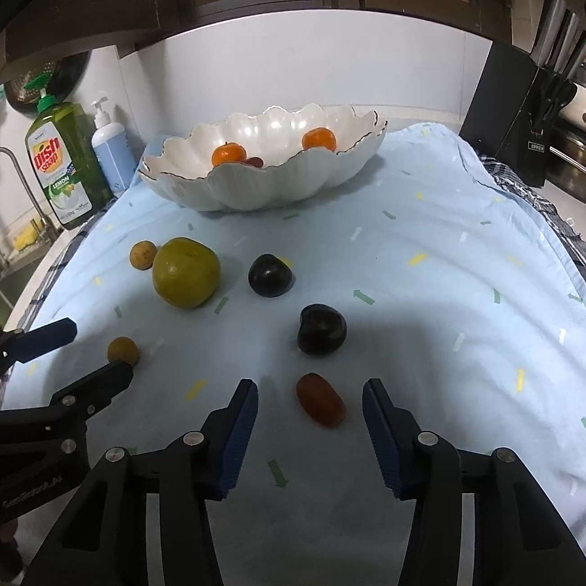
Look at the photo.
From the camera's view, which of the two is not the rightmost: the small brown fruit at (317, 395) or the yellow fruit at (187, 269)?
the yellow fruit

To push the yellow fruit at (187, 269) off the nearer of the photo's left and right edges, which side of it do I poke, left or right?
right

